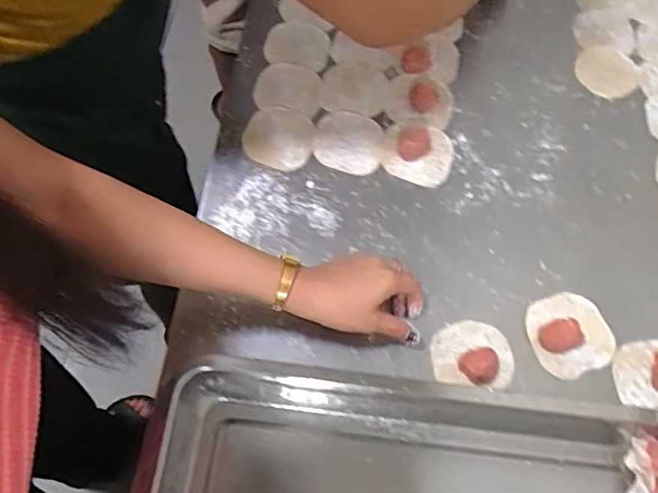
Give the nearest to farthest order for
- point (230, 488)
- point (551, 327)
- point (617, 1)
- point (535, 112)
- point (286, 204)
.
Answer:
1. point (230, 488)
2. point (551, 327)
3. point (286, 204)
4. point (535, 112)
5. point (617, 1)

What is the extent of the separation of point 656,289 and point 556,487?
0.230 metres

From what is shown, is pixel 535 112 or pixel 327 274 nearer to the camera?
pixel 327 274

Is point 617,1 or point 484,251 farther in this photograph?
point 617,1

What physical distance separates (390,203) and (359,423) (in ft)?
0.782

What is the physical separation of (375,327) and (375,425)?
92mm

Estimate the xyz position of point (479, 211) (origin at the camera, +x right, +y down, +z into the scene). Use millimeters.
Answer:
(166, -38, 631)

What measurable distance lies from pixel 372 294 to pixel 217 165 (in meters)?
0.251

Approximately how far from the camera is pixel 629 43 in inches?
29.07

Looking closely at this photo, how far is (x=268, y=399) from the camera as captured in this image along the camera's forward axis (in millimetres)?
522

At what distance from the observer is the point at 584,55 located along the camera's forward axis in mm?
723

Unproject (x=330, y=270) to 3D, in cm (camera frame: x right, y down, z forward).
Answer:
(0.2, 2.1, 51.2)

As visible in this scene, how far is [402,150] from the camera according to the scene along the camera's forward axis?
0.651 metres

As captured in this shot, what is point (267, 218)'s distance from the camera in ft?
2.036

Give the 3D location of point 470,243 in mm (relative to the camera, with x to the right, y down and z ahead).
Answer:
(152, -4, 614)

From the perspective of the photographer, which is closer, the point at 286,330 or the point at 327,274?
the point at 327,274

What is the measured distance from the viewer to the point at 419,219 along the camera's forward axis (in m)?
0.626

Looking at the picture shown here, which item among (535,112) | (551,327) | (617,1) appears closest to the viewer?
(551,327)

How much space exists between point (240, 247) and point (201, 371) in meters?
0.116

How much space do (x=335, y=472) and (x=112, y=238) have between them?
11.07 inches

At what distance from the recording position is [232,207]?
62.4 centimetres

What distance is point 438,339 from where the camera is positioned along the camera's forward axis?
56.5 centimetres

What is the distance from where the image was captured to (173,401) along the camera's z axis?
0.492m
